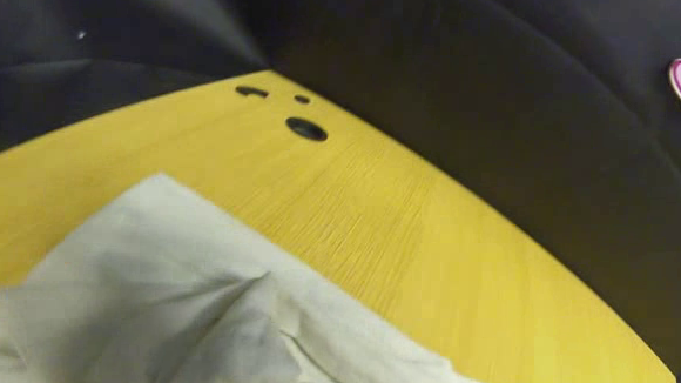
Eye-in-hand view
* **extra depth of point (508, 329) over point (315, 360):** 0.119 m
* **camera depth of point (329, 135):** 0.427 m
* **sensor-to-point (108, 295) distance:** 0.145 m
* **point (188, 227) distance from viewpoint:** 0.209 m
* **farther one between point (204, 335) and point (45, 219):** point (45, 219)
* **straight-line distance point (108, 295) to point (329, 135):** 0.324 m
